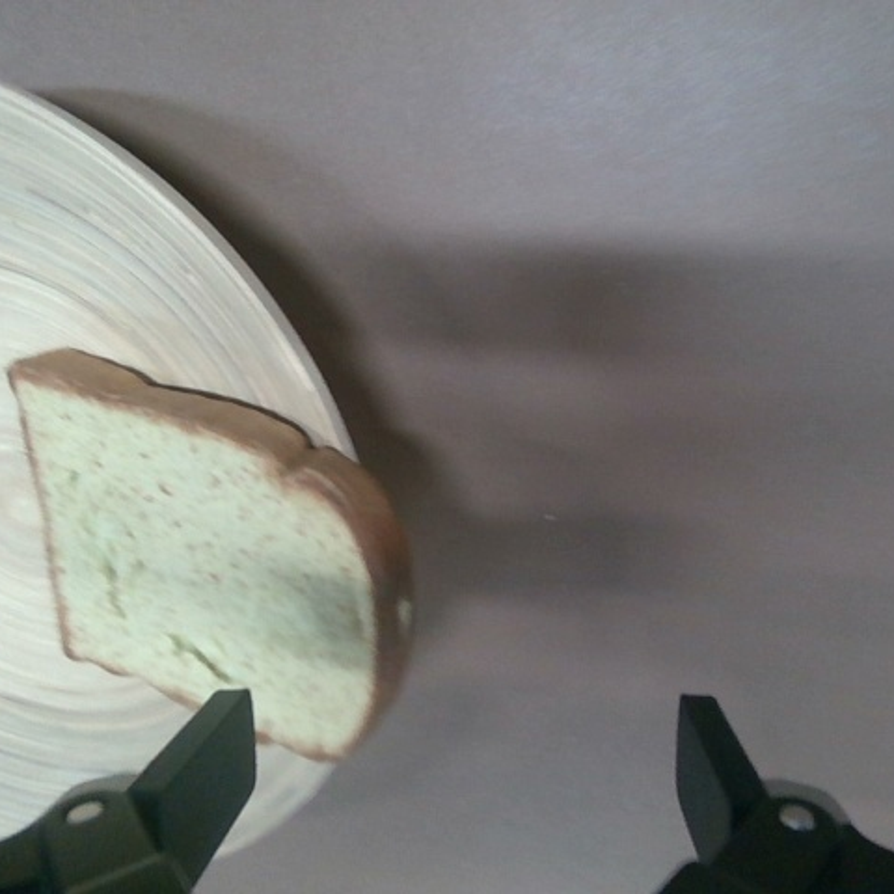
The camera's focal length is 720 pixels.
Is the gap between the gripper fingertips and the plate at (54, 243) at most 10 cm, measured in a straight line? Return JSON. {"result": false}
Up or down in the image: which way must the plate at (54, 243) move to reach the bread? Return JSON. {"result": "down"}
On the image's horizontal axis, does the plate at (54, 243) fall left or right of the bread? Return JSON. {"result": "left"}
